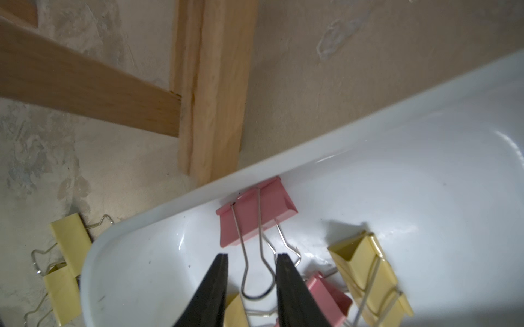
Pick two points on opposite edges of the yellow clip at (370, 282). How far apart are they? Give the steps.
Actual size ~ 2.7 cm
Opposite edges: (350, 293), (393, 271)
Size in pixels = sqrt((393 - 350)**2 + (293 - 271)**2) = 48 px
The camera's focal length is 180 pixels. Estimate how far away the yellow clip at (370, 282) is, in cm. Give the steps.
Depth = focal length * actual size / size in pixels = 180 * 2.7 / 48 = 10.1 cm
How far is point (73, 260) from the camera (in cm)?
16.5
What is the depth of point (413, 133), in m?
0.098
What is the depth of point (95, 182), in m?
0.161
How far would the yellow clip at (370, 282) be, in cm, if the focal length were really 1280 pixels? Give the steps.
Depth = focal length * actual size / size in pixels = 1280 * 2.7 / 48 = 72.0 cm
